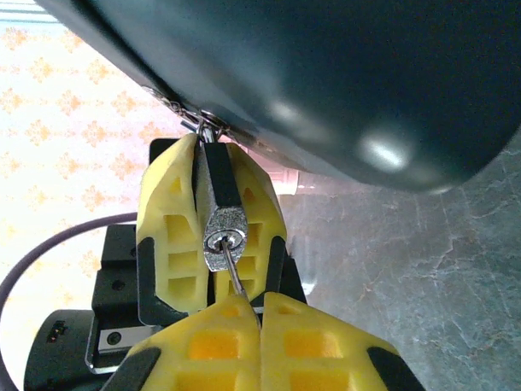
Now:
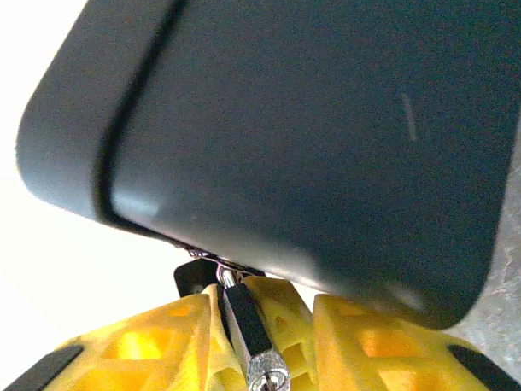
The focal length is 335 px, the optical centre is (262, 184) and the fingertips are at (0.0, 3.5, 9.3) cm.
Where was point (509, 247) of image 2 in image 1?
[452, 237]
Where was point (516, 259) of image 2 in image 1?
[456, 249]
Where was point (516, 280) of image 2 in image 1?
[450, 269]
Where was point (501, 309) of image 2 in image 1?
[425, 293]
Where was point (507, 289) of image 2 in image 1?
[437, 276]
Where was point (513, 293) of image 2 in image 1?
[443, 281]
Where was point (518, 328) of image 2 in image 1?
[434, 314]
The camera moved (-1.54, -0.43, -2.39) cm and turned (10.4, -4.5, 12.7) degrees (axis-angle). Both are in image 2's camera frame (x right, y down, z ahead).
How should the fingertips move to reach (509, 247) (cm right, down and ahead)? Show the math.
Match in image 1: (452, 237)
Lens distortion: small
Corrected for the turn = (452, 237) rotated by (-10.4, 4.5, -12.7) degrees = (511, 255)
Shift in y = 255 - 247 = 8 px, too small to triangulate
Depth ≈ 14.8 cm
Right of the camera ≈ 11.1 cm
Down from the camera ≈ 2.8 cm
From the fingertips = (right, down, depth) - fingertips = (11.1, 2.8, 14.8) - (0.0, 3.5, 9.3) = (11.1, -0.7, 5.5) cm
Would closing now pinch that exact spot? no
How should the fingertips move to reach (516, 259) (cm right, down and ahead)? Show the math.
Match in image 1: (456, 249)
Lens distortion: small
Corrected for the turn = (456, 249) rotated by (-10.4, 4.5, -12.7) degrees = (520, 267)
Shift in y = 267 - 259 = 8 px, too small to triangulate
Depth ≈ 14.6 cm
Right of the camera = (x - centre x) · depth / focal length = (516 - 262) · 14.6 / 335 = 11.1 cm
Down from the camera = (y - centre y) · depth / focal length = (259 - 184) · 14.6 / 335 = 3.3 cm
From the fingertips = (right, down, depth) - fingertips = (11.1, 3.3, 14.6) - (0.0, 3.5, 9.3) = (11.1, -0.2, 5.3) cm
Would closing now pinch that exact spot? no
